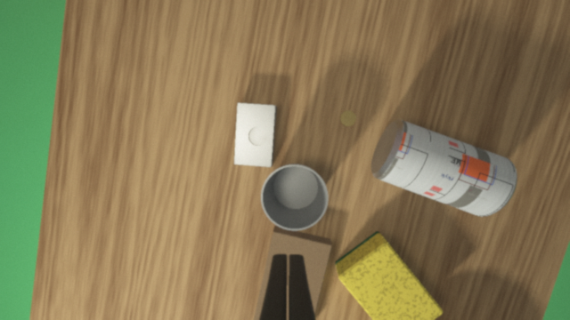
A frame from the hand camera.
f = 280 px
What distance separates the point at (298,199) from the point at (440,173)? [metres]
0.15 m

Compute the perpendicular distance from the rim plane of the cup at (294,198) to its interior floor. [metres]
0.05 m

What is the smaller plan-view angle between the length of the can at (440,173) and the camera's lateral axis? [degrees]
20°

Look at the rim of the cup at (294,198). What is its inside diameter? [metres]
0.06 m

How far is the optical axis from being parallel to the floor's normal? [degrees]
7°

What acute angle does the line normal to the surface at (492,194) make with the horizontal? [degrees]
77°

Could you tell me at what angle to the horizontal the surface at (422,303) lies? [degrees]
0°

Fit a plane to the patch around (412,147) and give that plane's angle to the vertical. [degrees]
75°

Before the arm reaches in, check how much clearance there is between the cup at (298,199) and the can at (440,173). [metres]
0.05 m

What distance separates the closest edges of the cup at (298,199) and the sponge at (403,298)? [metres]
0.07 m

